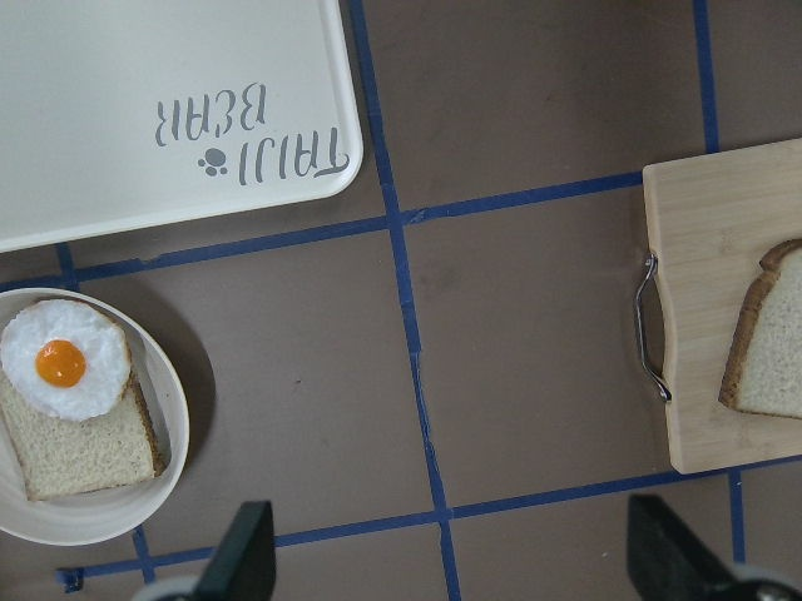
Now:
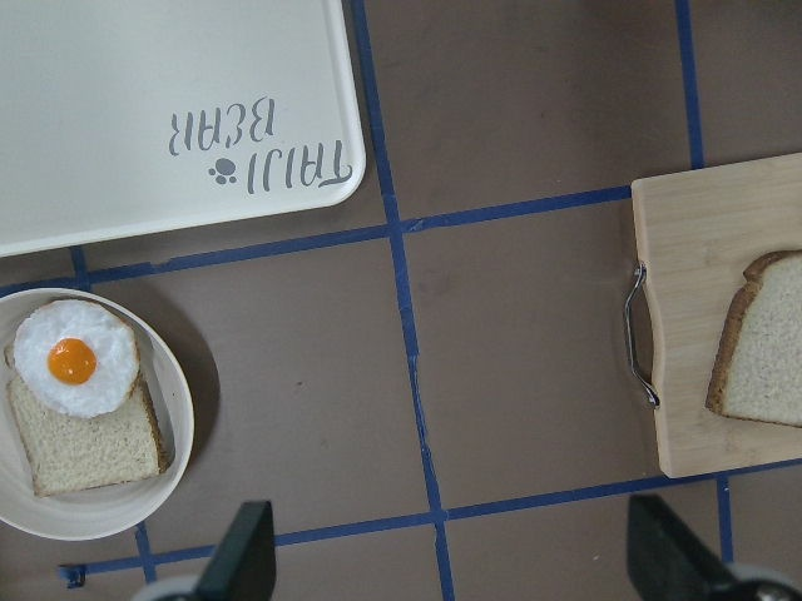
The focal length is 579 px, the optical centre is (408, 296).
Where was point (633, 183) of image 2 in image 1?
[644, 169]
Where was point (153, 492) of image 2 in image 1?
[150, 495]
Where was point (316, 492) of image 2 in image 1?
[317, 492]
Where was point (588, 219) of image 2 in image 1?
[597, 208]
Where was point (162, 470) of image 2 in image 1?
[158, 472]
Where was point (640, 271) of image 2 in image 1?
[652, 261]
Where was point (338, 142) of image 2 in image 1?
[334, 129]
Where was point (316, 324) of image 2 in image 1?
[314, 321]
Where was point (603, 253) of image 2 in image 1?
[613, 243]
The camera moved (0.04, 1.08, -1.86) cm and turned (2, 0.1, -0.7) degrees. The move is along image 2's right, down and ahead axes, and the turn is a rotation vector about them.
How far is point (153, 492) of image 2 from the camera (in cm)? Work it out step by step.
Same point in image 1: (150, 495)
Lens distortion: small
Without the rotation = (150, 495) rotated by (-2, -0.1, 0.7) degrees = (143, 515)
Shift in y = 515 - 492 = 23 px
Pixels from centre = 515 - 296 = 219 px
Depth = (focal length * move down - pixels from centre * move ahead) / shift = (579 * 1.08 - 219 * (-1.86)) / 23 = (625.32 - (-407.34)) / 23 = 1032.66 / 23 = 44.9 cm
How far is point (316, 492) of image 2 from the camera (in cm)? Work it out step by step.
Same point in image 1: (317, 492)
Lens distortion: small
Without the rotation = (317, 492) rotated by (-2, -0.1, 0.7) degrees = (312, 514)
Shift in y = 514 - 492 = 22 px
Pixels from centre = 514 - 296 = 218 px
Depth = (focal length * move down - pixels from centre * move ahead) / shift = (579 * 1.08 - 218 * (-1.86)) / 22 = (625.32 - (-405.48)) / 22 = 1030.8 / 22 = 46.9 cm
